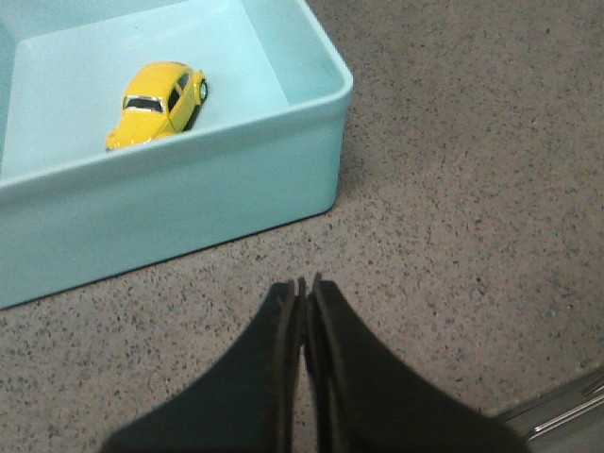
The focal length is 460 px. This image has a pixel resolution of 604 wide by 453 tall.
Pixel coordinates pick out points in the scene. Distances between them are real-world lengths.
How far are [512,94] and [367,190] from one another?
0.144 m

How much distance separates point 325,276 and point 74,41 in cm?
35.0

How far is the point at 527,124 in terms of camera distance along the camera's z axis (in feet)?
1.098

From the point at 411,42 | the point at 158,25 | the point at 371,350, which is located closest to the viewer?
the point at 371,350

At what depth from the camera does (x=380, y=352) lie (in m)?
0.083

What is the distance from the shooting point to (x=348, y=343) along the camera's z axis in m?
0.087

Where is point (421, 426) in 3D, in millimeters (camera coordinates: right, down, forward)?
(15, 29, 61)

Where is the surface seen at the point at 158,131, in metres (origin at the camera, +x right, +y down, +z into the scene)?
(-0.100, -0.051, 0.320)

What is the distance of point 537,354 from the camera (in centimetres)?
23.7

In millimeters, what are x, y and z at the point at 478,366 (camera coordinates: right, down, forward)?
(89, 81, 236)

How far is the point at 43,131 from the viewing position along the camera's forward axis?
0.367m

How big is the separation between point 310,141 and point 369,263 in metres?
0.088

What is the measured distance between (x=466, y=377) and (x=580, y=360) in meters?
0.058

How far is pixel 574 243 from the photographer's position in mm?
273

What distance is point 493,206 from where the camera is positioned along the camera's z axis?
11.59 inches

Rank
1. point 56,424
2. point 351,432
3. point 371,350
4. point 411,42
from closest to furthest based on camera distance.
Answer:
point 351,432 → point 371,350 → point 56,424 → point 411,42

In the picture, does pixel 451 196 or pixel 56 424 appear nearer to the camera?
pixel 56 424

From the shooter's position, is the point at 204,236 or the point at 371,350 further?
the point at 204,236

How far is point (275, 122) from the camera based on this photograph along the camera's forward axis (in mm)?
214

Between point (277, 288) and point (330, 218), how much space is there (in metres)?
0.183

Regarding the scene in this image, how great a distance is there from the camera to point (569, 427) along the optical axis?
21.9 cm

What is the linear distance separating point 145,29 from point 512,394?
16.70 inches

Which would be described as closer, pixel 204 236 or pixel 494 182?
pixel 204 236
